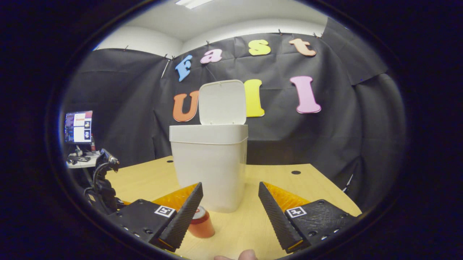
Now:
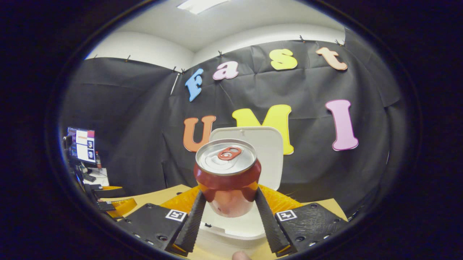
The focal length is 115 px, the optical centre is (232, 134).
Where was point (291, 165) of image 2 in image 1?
[263, 125]
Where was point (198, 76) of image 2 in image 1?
[187, 61]
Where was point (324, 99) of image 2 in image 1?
[290, 76]
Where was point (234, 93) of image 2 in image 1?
[218, 73]
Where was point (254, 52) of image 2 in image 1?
[236, 42]
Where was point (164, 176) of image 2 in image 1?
[154, 150]
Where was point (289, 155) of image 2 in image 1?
[261, 117]
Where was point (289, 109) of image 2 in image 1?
[260, 82]
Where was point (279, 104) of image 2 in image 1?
[252, 79]
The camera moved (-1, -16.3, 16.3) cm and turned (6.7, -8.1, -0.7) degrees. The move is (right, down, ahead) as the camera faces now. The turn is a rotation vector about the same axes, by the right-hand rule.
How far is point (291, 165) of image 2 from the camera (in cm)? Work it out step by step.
In image 1: (263, 125)
Lens distortion: too large to triangulate
Estimated depth ≈ 51.5 cm
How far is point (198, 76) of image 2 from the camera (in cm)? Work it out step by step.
In image 1: (187, 61)
Lens distortion: too large to triangulate
Estimated depth ≈ 96.0 cm
